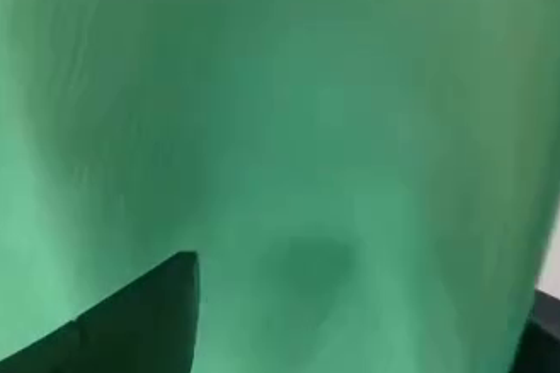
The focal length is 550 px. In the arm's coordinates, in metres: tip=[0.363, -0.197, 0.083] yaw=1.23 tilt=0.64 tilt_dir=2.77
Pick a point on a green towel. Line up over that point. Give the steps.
Green towel: pixel (245, 63)
Going straight down, the gripper lands at: (291, 295)
Gap right in the picture ≈ -0.017 m
Gap up in the picture ≈ 0.077 m
Picture right, in the arm's axes = (cos(yaw), sin(yaw)) = (cos(1.23), sin(1.23)) = (0.334, 0.942)
Picture up, in the arm's axes = (-sin(yaw), cos(yaw)) = (-0.942, 0.334)
Move = gap right × picture right + gap up × picture up = -0.017 × (0.334, 0.942) + 0.077 × (-0.942, 0.334) = (-0.078, 0.010) m
New position = tip + move = (0.363, -0.197) + (-0.078, 0.010) = (0.285, -0.187) m
Length of the move = √((-0.078)² + 0.010²) = 0.079 m
Lined up already (within 0.02 m)? 0.079 ≥ 0.02, so no
